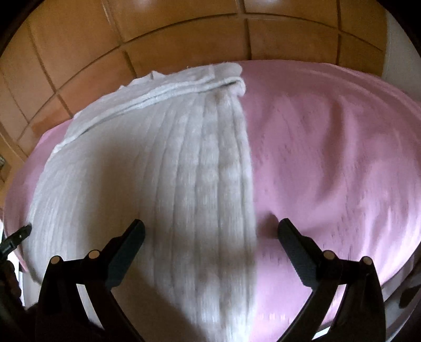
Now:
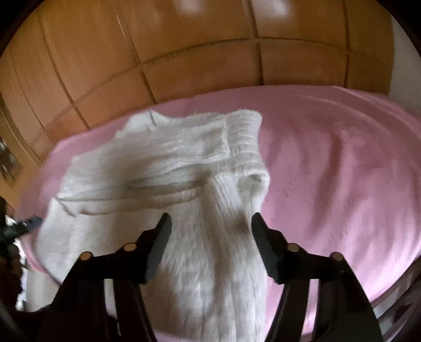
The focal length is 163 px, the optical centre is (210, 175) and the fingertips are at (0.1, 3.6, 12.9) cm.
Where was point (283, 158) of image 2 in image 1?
[280, 115]
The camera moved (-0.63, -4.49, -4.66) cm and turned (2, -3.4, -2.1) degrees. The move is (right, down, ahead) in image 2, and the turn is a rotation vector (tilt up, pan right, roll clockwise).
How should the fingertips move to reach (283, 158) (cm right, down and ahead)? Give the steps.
Match in image 1: (280, 115)
Lens distortion: too large to triangulate
Depth by eye: about 23.4 cm
Right of the camera: about 11.4 cm
Down from the camera: about -2.6 cm
Offset = (right, down, depth) - fingertips = (11.4, -2.6, 23.4) - (0.1, 3.6, 12.9) = (11.3, -6.2, 10.5) cm
If I closed now, would that point be between the fingertips? no
